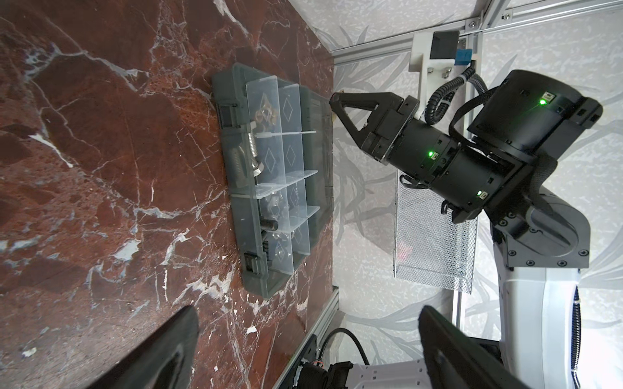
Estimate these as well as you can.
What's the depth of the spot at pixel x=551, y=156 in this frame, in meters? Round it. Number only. 0.20
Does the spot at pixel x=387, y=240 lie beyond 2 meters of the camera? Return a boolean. false
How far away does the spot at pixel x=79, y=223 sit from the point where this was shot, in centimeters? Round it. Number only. 17
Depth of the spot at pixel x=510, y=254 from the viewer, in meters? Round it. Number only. 0.22
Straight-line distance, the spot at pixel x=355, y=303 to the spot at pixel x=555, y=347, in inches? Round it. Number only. 23
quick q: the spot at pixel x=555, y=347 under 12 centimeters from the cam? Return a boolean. false
